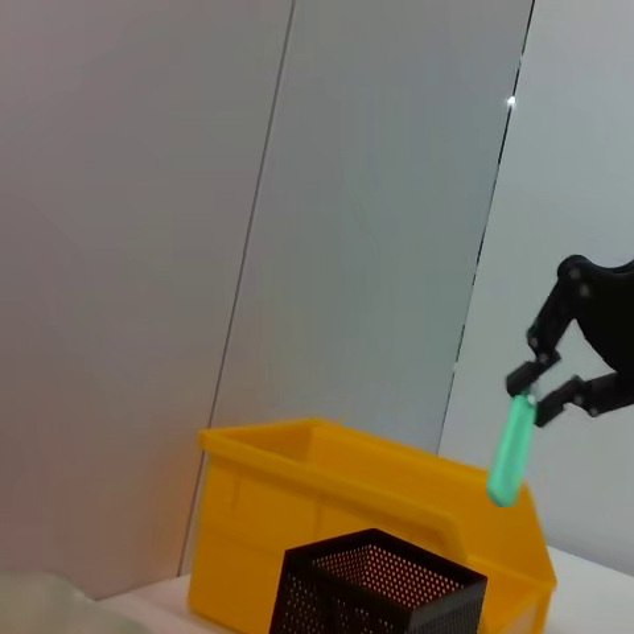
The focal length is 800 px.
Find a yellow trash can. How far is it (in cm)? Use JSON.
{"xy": [297, 482], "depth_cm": 49.2}
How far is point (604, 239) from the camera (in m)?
0.875
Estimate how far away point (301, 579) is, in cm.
36.4
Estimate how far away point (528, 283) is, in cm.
90.9
